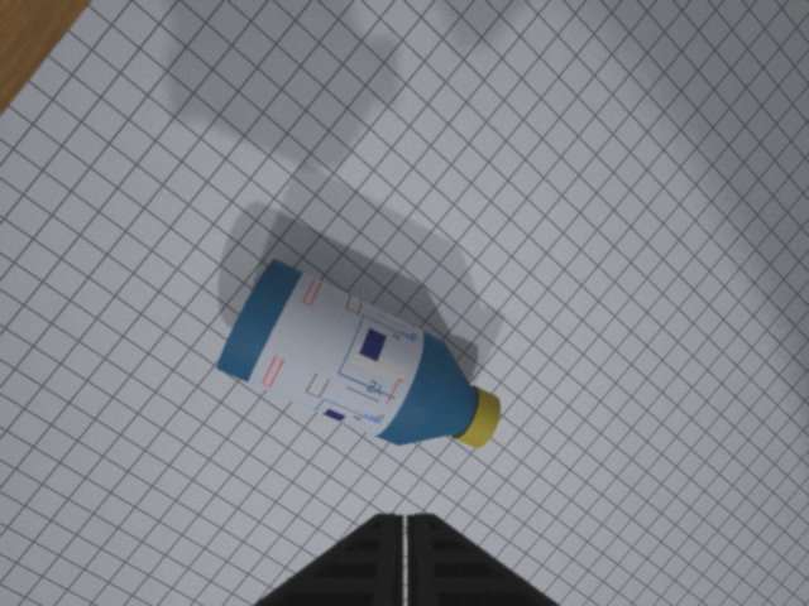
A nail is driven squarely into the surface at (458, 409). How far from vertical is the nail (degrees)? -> 34
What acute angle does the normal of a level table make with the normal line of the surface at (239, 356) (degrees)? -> 26
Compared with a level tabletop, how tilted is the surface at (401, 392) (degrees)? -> 6
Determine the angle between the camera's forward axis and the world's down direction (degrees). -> 12
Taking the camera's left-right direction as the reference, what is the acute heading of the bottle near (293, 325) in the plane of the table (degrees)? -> 27
